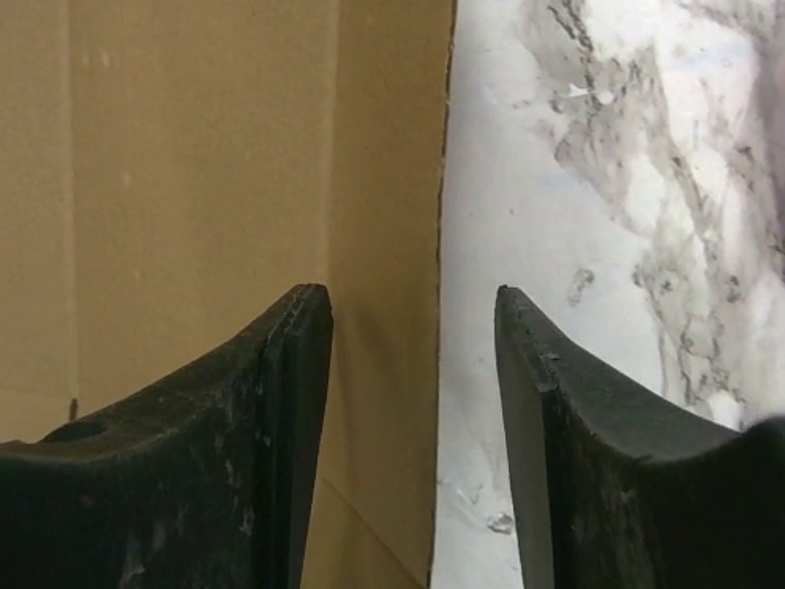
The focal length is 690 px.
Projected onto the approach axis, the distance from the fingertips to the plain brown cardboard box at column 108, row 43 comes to 8.1 centimetres.
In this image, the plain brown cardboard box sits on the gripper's left.
